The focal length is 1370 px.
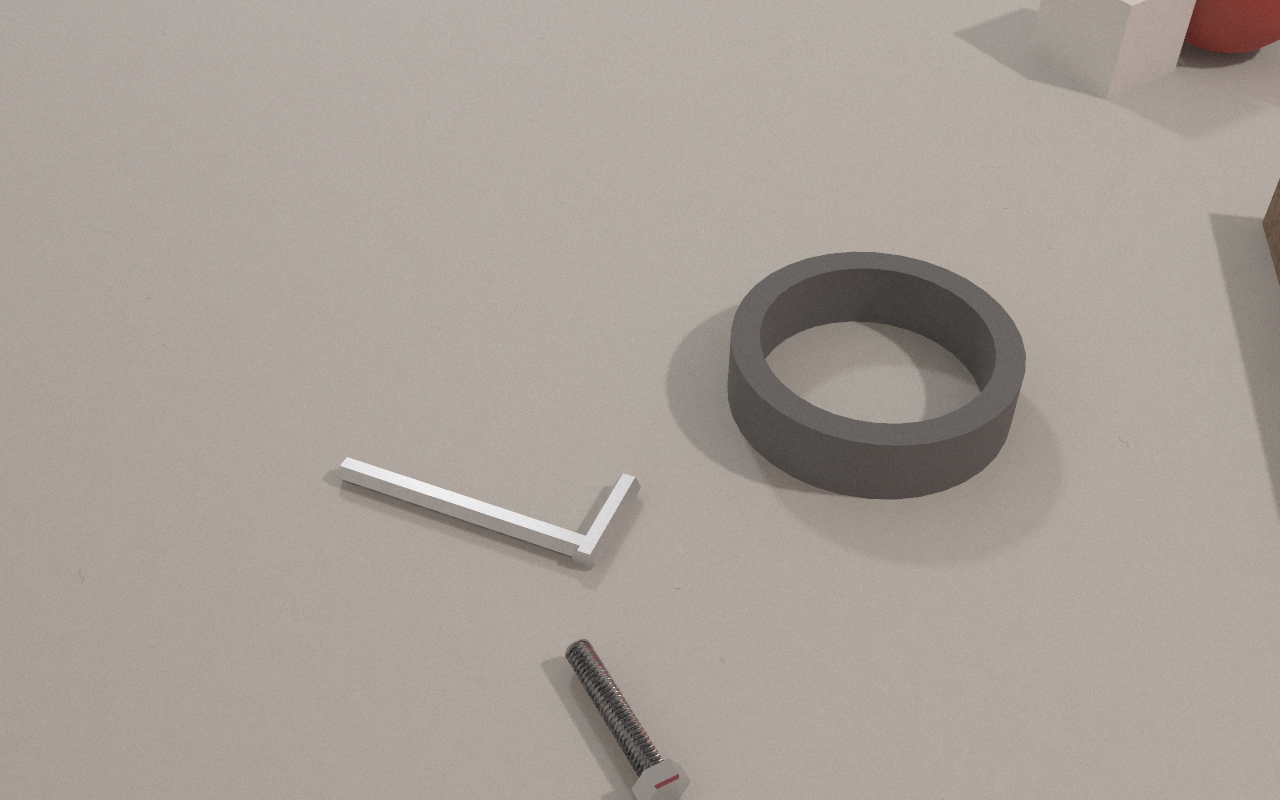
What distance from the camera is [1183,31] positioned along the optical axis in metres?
0.597

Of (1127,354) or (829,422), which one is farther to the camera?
(1127,354)

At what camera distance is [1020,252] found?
0.516m

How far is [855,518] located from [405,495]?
138 mm

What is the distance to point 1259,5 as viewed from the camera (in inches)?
22.91

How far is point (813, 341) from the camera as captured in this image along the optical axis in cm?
47.9

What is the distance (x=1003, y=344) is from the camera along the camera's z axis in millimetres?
442

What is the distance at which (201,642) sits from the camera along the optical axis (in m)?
0.385

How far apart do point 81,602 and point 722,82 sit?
0.350m

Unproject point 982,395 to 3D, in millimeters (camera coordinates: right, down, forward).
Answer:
(106, -1, 424)

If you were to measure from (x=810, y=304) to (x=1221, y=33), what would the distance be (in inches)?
10.29

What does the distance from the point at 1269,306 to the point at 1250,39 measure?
16.6 centimetres

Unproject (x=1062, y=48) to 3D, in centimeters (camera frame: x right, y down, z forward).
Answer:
(18.7, -15.6, 60.4)

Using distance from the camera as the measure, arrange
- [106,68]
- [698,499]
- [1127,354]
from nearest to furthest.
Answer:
1. [698,499]
2. [1127,354]
3. [106,68]

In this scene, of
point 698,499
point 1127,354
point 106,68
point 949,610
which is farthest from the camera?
point 106,68

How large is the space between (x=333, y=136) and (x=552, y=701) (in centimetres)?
29.7

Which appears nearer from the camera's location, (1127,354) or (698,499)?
(698,499)

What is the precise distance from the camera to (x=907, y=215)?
53.3 centimetres

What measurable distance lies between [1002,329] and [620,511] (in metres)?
0.141

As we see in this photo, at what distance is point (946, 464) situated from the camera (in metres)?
0.419

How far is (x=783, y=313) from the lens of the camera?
46.8 cm

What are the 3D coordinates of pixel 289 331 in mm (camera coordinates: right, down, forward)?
(-124, -24, 482)
